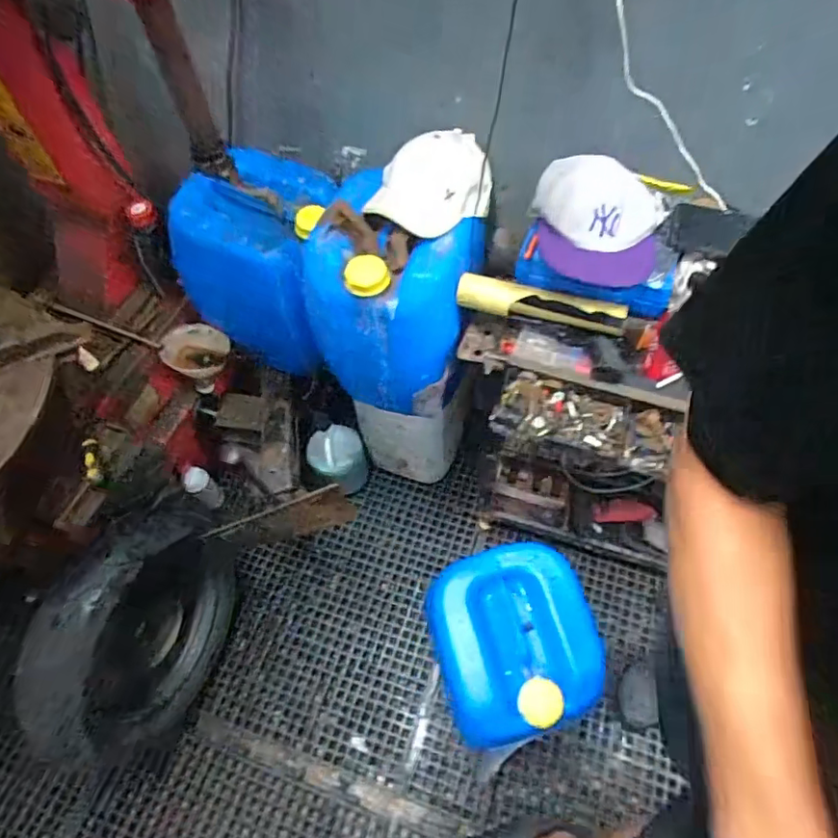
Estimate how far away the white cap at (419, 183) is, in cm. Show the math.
Opposite edges: (361, 210), (488, 210)
Real size ≈ 22.9 cm
Size in pixels = 488 - 361 = 127 px
Focal length ≈ 550 px
Distance = focal length × real size / size in pixels = 550 × 22.9 / 127 = 99.2 cm
